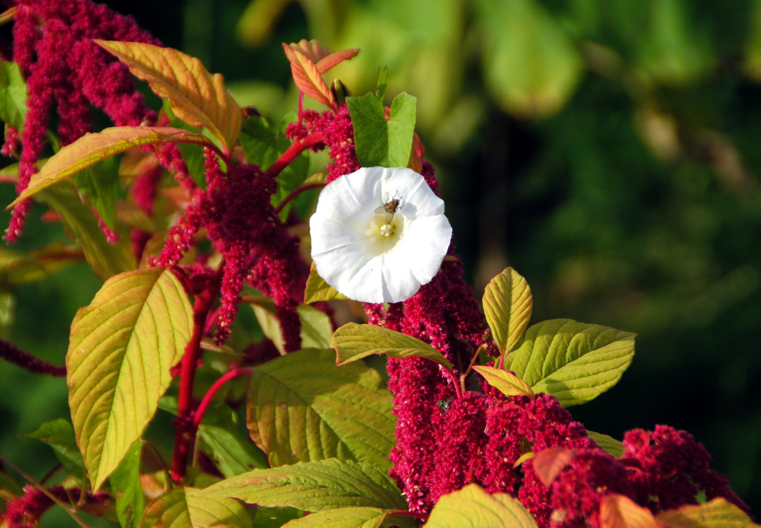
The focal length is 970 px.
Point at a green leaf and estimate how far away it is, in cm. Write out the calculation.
Position in the image: (124, 362)
Endpoints: (94, 488), (154, 268)
Span in pixels = sqrt((154 - 94)**2 + (488 - 268)**2) = 228 px
Physical span ~ 8.8 cm
Depth = focal length * physical span / span in pixels = 970 * 8.8 / 228 = 37.4 cm
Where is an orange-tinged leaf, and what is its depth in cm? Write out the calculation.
Position in the image: (100, 152)
Endpoints: (7, 207), (200, 134)
Span in pixels = sqrt((200 - 7)**2 + (207 - 134)**2) = 206 px
Physical span ~ 7.6 cm
Depth = focal length * physical span / span in pixels = 970 * 7.6 / 206 = 35.8 cm
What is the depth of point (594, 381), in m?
0.38
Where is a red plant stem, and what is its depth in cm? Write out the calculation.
Position in the image: (188, 383)
Endpoints: (176, 480), (206, 288)
Span in pixels = sqrt((206 - 176)**2 + (480 - 288)**2) = 194 px
Physical span ~ 8.4 cm
Depth = focal length * physical span / span in pixels = 970 * 8.4 / 194 = 42.0 cm
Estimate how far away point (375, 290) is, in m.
0.35
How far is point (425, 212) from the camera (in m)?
0.36
